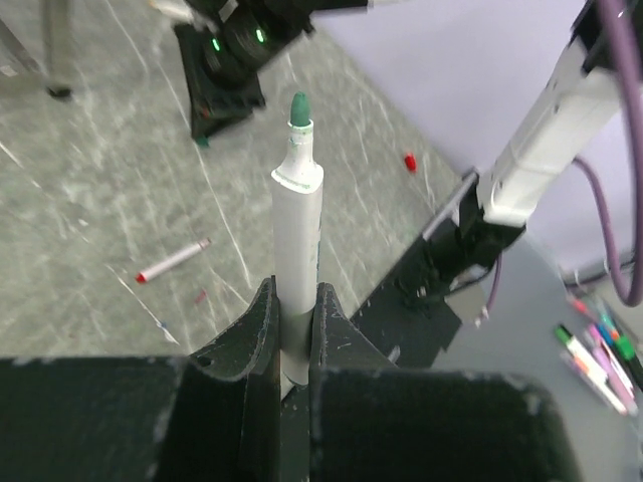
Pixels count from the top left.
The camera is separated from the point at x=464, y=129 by 76 cm.
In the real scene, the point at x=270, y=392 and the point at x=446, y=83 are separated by 79 cm, point to point.
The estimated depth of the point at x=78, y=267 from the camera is 35 cm.
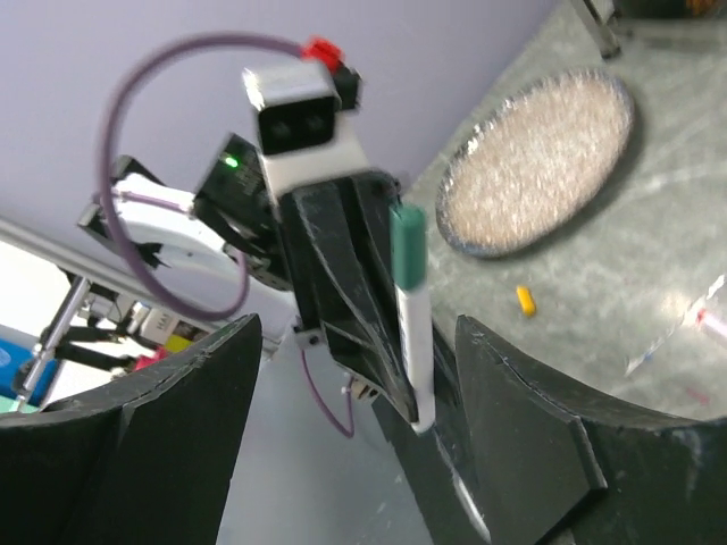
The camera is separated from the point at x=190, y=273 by 78 cm.
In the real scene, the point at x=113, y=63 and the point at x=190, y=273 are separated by 34 cm, point to point.
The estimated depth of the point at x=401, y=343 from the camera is 21 cm.
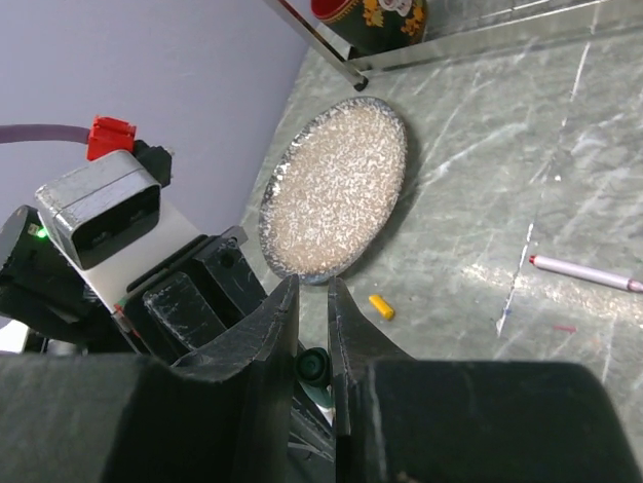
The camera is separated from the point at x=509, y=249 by 36 cm.
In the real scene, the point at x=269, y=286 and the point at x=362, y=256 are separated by 18 cm, point to point.
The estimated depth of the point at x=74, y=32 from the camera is 57 cm.
